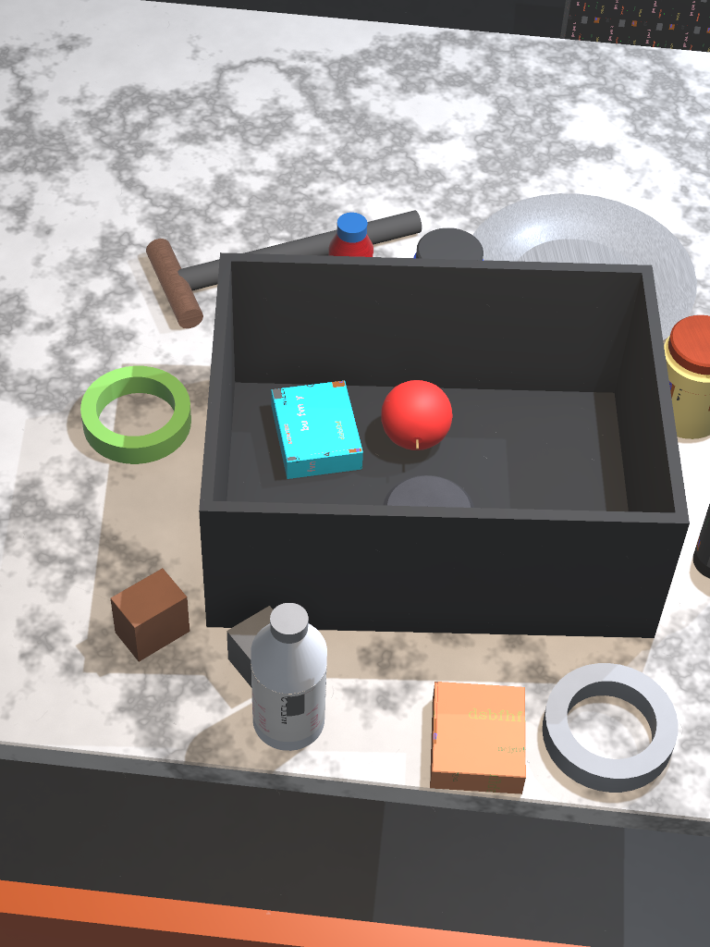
Input: In this image, is the box @ x=316, y=429 narrower than 0.14 meters? Reply YES or NO.
Output: YES
Input: In this image, is the bottle @ x=288, y=680 narrower than 0.03 meters? Reply YES or NO.
Output: NO
Input: Given the box @ x=316, y=429 and the bottle @ x=288, y=680, return the one farther from the camera.
Output: The box
Input: Compute the norm of the vector from the box @ x=316, y=429 to the block @ x=150, y=614.
Output: ~0.27 meters
Input: How far does the camera sit from the block @ x=150, y=614?
Output: ~1.45 meters
